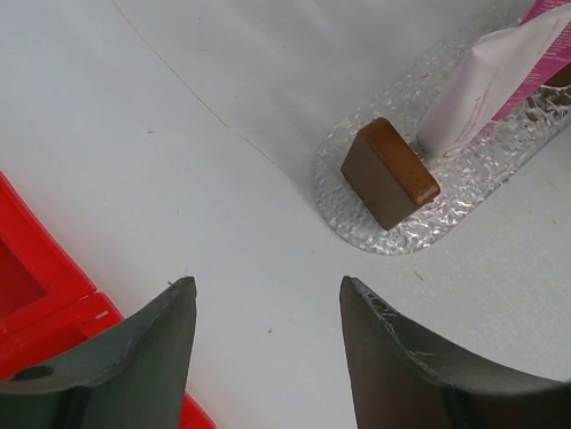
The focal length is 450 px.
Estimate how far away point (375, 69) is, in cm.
36.6
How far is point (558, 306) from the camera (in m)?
0.332
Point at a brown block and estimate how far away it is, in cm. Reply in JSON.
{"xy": [390, 179], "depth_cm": 27.1}
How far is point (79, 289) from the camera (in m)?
0.292
